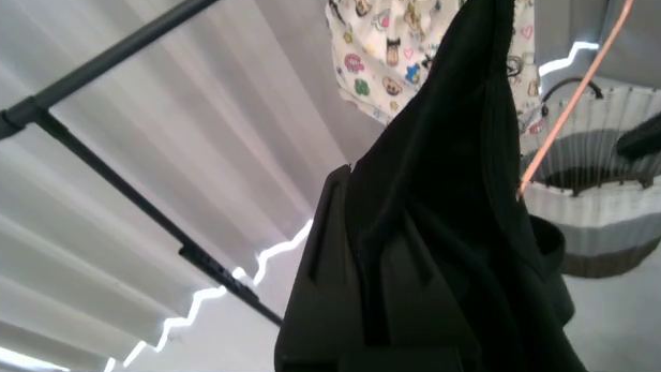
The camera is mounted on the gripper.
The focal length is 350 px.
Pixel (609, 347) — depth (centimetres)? 92.6 centimetres
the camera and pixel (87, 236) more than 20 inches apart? yes
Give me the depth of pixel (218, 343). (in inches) 56.1 inches
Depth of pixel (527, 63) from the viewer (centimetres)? 66.1 centimetres
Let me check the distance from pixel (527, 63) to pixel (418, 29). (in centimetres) 21.7 centimetres
